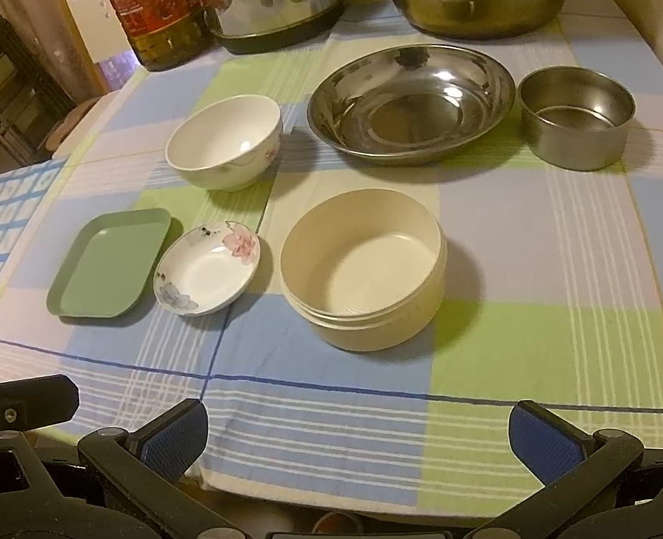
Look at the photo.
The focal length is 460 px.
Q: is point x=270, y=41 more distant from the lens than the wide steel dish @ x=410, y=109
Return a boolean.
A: true
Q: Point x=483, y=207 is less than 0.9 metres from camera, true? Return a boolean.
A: true
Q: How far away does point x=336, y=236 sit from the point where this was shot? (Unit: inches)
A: Maybe 14.9 inches.
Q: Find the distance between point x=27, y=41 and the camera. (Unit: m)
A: It's 1.825 metres away.
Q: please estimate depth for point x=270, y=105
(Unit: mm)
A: I'd say 472 millimetres.
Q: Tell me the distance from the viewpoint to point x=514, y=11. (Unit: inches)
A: Roughly 19.7 inches from the viewpoint.
